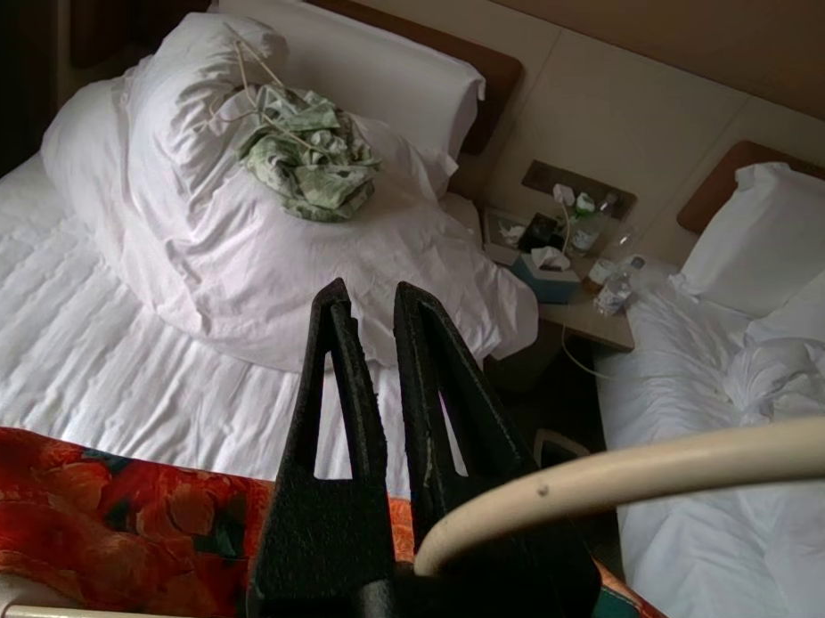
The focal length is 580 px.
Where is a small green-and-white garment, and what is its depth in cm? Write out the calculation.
Location: (319, 174)
Opposite edges: (257, 99), (360, 207)
Span in the image = sqrt((360 - 257)^2 + (207 - 99)^2) = 149 px
Actual span ≈ 28.2 cm
Distance = focal length * actual span / span in the image = 580 * 28.2 / 149 = 109.8 cm
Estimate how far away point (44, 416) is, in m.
0.930
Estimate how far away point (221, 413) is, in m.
1.023
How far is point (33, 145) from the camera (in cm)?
213.2
